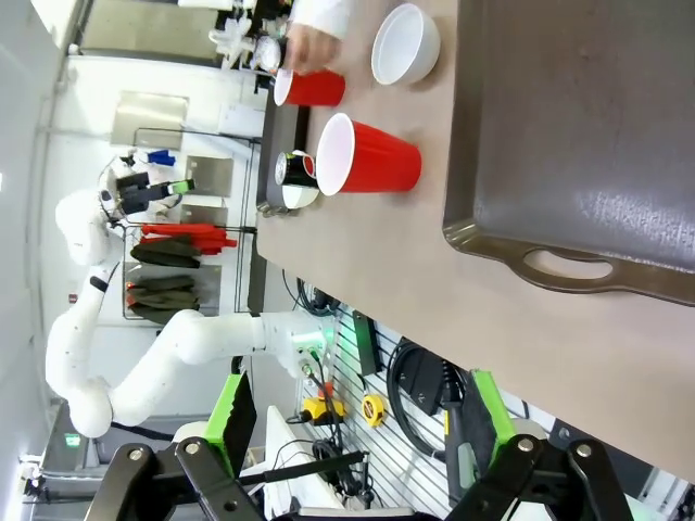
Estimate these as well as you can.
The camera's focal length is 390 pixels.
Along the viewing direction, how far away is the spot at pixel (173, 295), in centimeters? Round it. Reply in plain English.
The z-distance from the camera to the spot at pixel (173, 295) is 394 cm.

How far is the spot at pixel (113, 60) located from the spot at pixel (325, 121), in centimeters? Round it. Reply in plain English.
The actual distance between the spot at pixel (113, 60) and the spot at pixel (325, 121) is close to 365 cm.

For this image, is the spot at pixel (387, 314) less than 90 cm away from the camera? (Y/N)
Y

